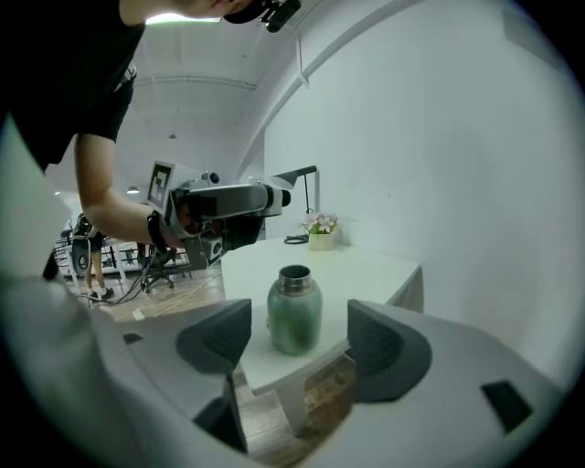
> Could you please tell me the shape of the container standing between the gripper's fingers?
Rounded cylinder with a narrower neck.
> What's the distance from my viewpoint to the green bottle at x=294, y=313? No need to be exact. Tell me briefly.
Maybe 14cm.
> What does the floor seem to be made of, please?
The floor seems to be made of wood or a wood-look material.
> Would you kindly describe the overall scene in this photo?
A green bottle stands on a white table, framed by the dark-tipped fingers of a gripper. On the left, a person in a dark top is holding a handheld device over the table, and a small pot of flowers sits further back near a plain white wall. Part of a larger room with equipment and another person is visible in the background.
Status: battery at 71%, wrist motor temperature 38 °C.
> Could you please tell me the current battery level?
The battery level is 71%.
